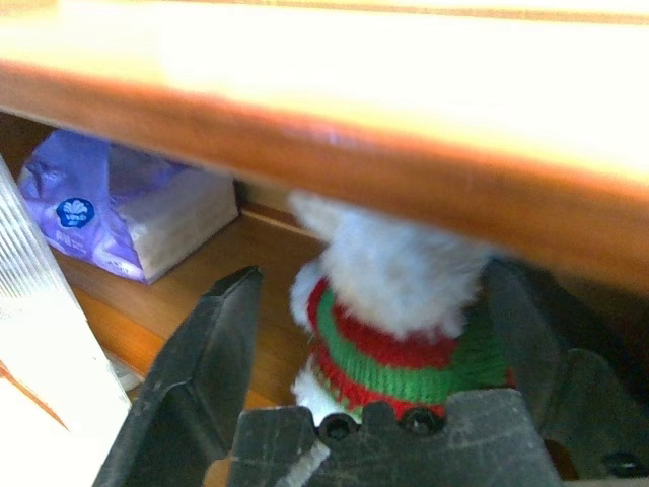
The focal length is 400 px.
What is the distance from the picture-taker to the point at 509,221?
0.070 m

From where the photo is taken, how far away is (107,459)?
6.1 cm

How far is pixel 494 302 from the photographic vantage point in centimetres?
10.2

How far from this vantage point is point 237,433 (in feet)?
0.203

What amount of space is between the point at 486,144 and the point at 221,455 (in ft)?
0.257

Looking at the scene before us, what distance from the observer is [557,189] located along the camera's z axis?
0.209 ft

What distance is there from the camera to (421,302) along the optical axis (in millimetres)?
110

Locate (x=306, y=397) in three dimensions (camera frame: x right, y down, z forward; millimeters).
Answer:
(-5, 56, 143)

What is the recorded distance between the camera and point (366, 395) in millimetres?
123

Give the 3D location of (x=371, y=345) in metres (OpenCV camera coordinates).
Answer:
(0.016, 0.032, 0.123)

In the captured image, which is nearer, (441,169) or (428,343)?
(441,169)

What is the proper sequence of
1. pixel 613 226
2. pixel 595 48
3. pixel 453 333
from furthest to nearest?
pixel 453 333 → pixel 595 48 → pixel 613 226

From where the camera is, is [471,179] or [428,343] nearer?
[471,179]

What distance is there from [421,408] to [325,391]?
0.075 m

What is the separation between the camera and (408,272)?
106 millimetres

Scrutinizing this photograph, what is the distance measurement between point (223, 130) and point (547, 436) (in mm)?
91

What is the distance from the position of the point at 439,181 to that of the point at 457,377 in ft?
0.239

